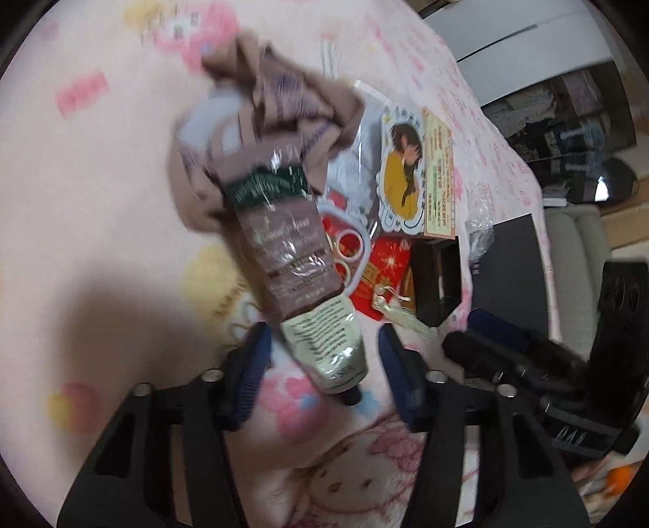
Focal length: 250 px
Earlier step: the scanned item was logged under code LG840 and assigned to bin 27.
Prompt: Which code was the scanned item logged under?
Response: The scanned item was logged under code LG840.

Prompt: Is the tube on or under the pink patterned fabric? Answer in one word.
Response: On

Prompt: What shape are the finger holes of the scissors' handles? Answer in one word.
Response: Oval

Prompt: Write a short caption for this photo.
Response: A robot gripper reaches toward a tube, a crumpled cloth and other small items on a pink patterned bed cover.

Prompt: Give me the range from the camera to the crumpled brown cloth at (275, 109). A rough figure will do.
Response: 10 centimetres

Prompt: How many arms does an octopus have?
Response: An octopus has eight arms.

